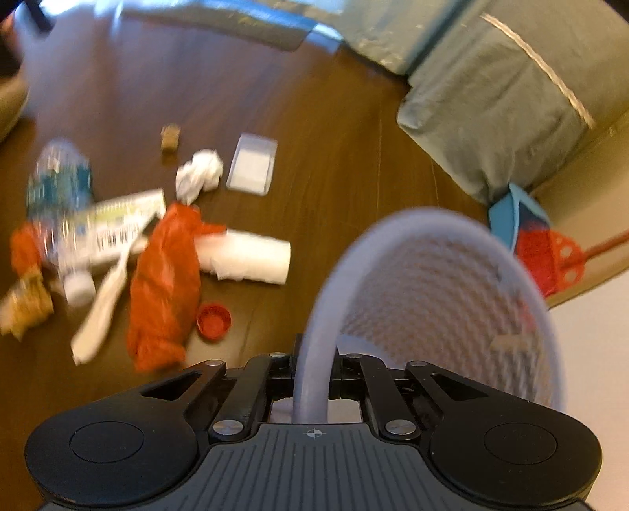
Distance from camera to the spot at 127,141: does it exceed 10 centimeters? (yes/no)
Yes
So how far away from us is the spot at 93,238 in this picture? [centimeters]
22.8 centimeters
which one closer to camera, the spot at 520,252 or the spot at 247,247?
The spot at 247,247
